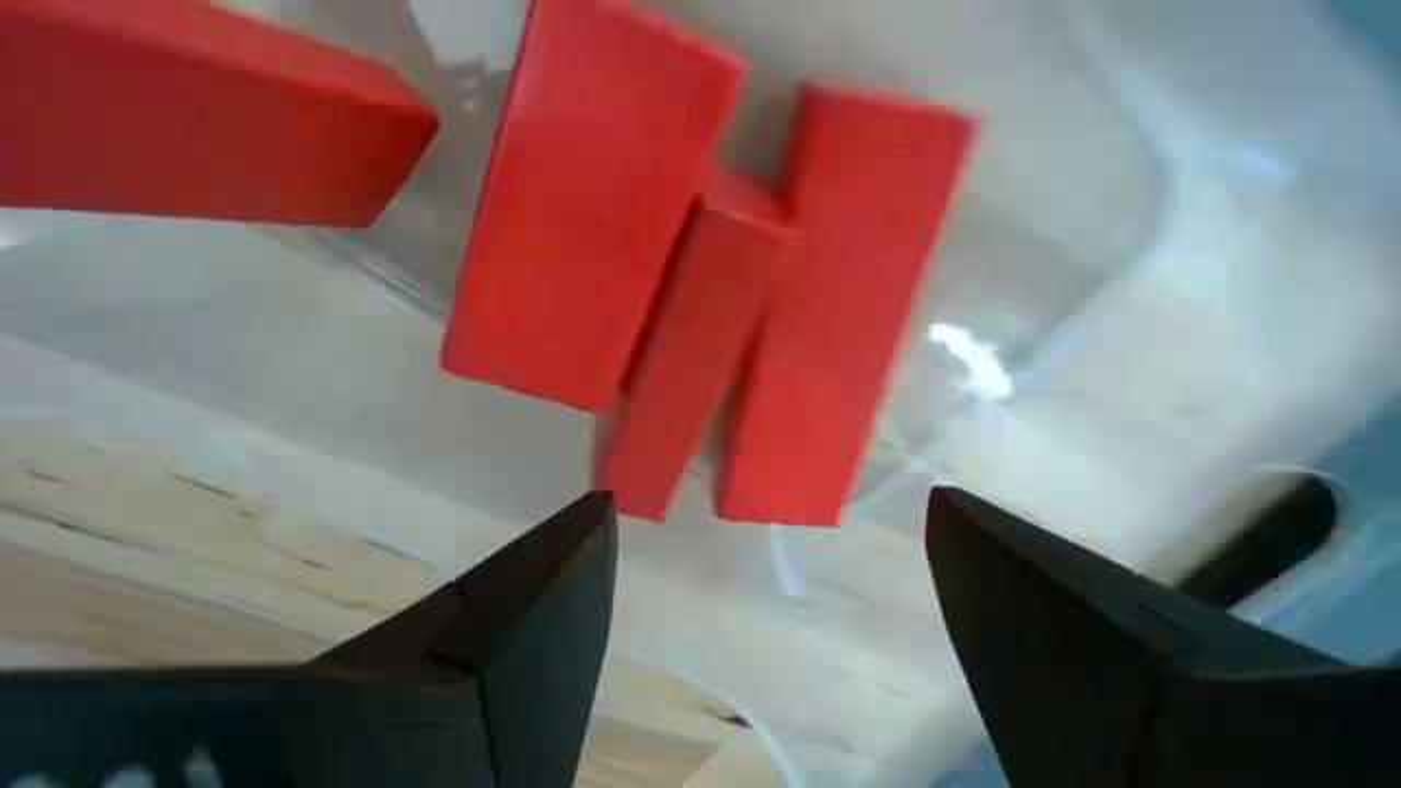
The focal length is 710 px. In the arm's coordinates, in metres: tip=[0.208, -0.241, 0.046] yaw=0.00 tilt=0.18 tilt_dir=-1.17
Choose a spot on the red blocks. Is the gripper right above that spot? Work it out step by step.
Red blocks: pixel (690, 329)
Going straight down, the gripper lands at: (757, 409)
Offset right in the picture: about -0.012 m
Offset up in the picture: about 0.021 m
Picture right, in the arm's axes = (cos(yaw), sin(yaw)) = (cos(0.00), sin(0.00)) = (1.000, 0.000)
Picture up, in the arm's axes = (-sin(yaw), cos(yaw)) = (0.000, 1.000)
Move = offset right * picture right + offset up * picture up = -0.012 * (1.000, 0.000) + 0.021 * (0.000, 1.000) = (-0.012, 0.021) m
Target = tip + move = (0.208, -0.241) + (-0.012, 0.021) = (0.196, -0.220) m
Length of the move = sqrt((-0.012)^2 + 0.021^2) = 0.024 m
Lined up (within 0.02 m)? 0.024 >= 0.02, so no
